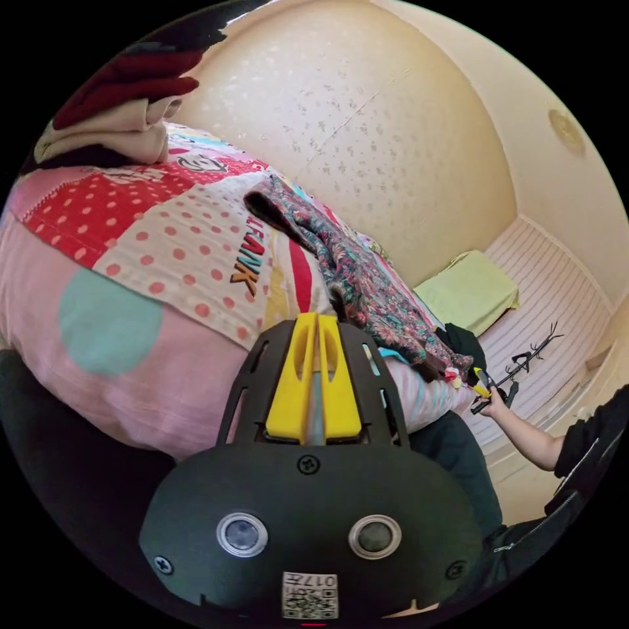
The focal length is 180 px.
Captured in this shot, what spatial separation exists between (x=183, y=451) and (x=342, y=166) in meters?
1.91

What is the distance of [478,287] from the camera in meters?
1.85

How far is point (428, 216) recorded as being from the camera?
5.600 ft

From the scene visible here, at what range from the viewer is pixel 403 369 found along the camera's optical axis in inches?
9.57

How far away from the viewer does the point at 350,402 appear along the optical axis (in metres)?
0.07

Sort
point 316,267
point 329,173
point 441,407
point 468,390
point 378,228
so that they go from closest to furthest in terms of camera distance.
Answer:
1. point 316,267
2. point 441,407
3. point 468,390
4. point 329,173
5. point 378,228

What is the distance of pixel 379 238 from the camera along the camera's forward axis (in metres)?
1.86

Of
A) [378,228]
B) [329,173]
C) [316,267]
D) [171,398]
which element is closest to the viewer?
[171,398]

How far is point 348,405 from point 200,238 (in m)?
0.16

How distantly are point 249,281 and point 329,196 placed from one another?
175.6cm

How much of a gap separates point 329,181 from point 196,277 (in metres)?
1.78

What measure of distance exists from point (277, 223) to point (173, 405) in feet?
0.95

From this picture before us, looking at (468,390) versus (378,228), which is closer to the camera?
(468,390)

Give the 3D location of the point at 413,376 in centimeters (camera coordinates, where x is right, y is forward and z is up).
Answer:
(15.2, 26.0, -8.6)

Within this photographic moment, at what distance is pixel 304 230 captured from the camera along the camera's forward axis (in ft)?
1.14

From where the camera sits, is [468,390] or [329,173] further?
[329,173]

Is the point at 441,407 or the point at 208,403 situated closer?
the point at 208,403

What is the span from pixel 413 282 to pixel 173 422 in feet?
9.31

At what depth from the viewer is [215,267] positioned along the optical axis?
0.411ft

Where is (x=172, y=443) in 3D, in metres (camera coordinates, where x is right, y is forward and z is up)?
(-0.083, 0.073, -0.070)

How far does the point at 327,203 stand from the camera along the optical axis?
1.53 metres

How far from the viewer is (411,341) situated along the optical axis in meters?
0.26

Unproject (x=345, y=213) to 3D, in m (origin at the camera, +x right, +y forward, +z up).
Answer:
(0.290, 1.624, 1.055)
